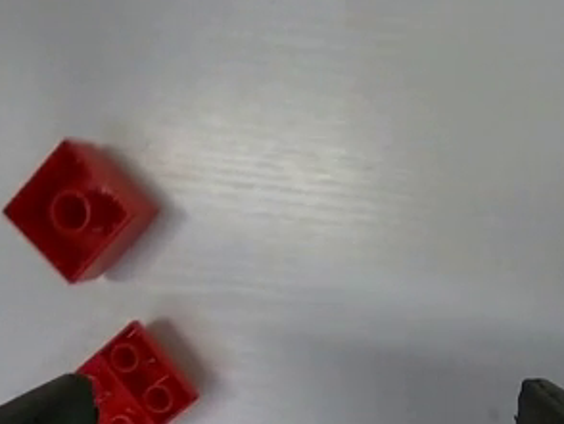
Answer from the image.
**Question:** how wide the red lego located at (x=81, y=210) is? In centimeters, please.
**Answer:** Maybe 3.5 cm.

